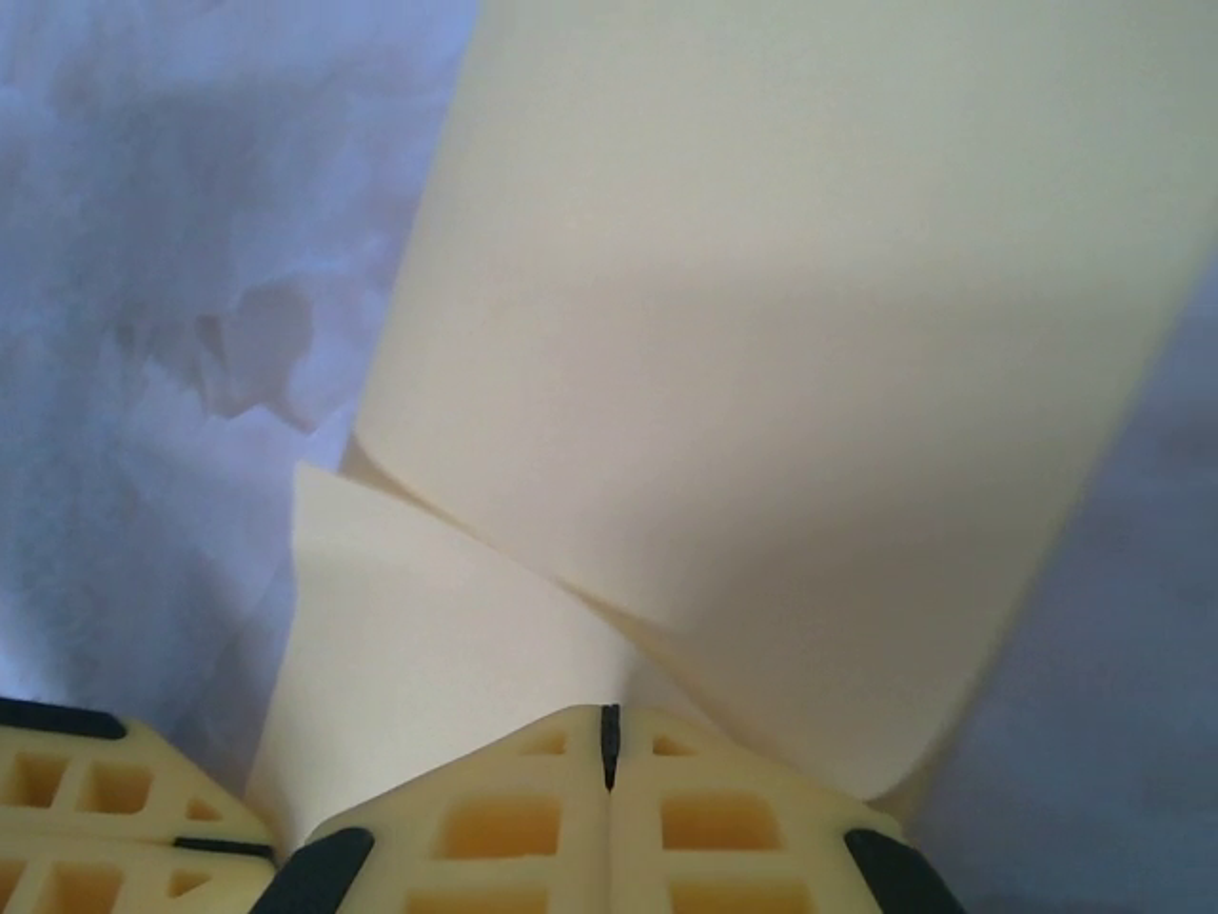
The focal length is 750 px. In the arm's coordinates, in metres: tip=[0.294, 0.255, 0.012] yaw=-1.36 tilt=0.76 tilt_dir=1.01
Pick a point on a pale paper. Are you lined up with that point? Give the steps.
Pale paper: pixel (788, 296)
Where the gripper would land if lowered vertically: (630, 740)
Error right in the picture ≈ 0.022 m
Error up in the picture ≈ 0.054 m
Picture right, in the arm's axes = (cos(yaw), sin(yaw)) = (cos(-1.36), sin(-1.36)) = (0.209, -0.978)
Picture up, in the arm's axes = (-sin(yaw), cos(yaw)) = (0.978, 0.209)
Move = error right · picture right + error up · picture up = 0.022 · (0.209, -0.978) + 0.054 · (0.978, 0.209) = (0.057, -0.010) m
Target = tip + move = (0.294, 0.255) + (0.057, -0.010) = (0.351, 0.245) m
Distance to move = √(0.057² + (-0.010)²) = 0.058 m
Lined up (within 0.02 m)? 0.058 ≥ 0.02, so no
